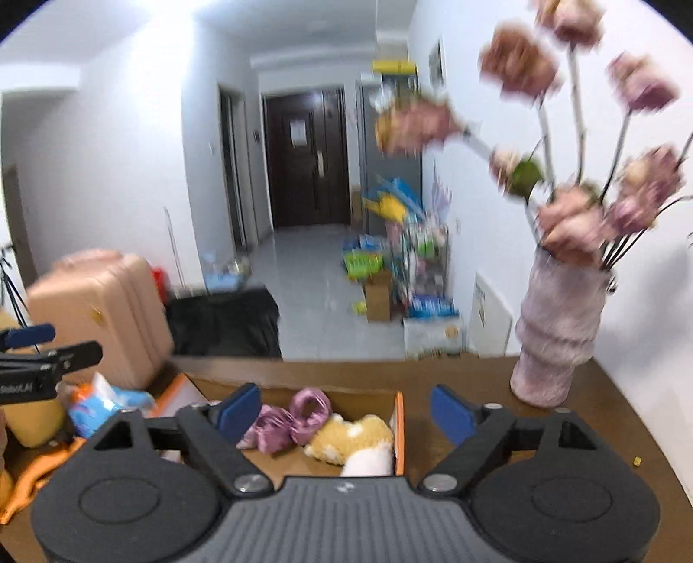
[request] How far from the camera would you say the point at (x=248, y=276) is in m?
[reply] Approximately 3.02 m.
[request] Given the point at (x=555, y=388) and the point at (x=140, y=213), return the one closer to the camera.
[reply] It's the point at (x=555, y=388).
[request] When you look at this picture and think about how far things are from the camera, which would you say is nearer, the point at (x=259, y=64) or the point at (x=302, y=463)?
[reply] Going with the point at (x=302, y=463).
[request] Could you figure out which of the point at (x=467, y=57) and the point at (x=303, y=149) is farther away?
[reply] It would be the point at (x=303, y=149).
